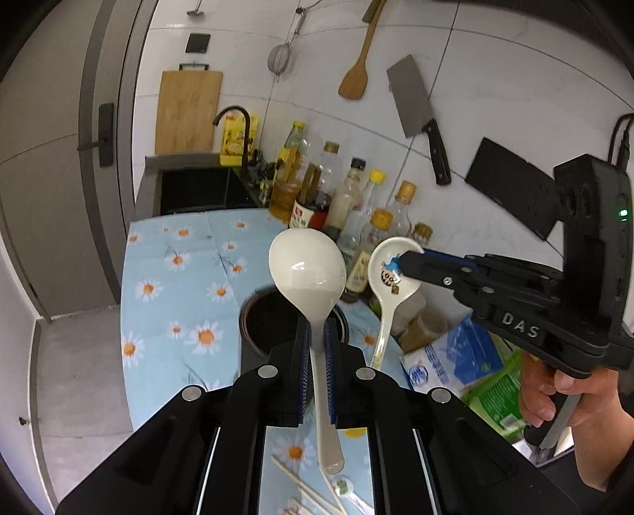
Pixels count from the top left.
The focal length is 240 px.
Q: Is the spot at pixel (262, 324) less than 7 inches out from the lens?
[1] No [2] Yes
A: [1]
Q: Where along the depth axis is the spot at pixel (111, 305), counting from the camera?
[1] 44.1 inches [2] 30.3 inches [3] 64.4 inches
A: [1]
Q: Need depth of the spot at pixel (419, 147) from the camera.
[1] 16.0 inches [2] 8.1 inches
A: [1]
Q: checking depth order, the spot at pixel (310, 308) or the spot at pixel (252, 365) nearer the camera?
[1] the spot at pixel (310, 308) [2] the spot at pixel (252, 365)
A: [1]
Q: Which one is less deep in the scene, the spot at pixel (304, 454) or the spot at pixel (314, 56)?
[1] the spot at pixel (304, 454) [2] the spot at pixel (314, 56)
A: [1]
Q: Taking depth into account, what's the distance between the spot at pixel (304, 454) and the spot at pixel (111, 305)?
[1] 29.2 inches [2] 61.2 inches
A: [2]
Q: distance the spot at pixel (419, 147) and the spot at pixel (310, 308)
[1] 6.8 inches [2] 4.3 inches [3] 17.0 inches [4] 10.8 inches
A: [3]
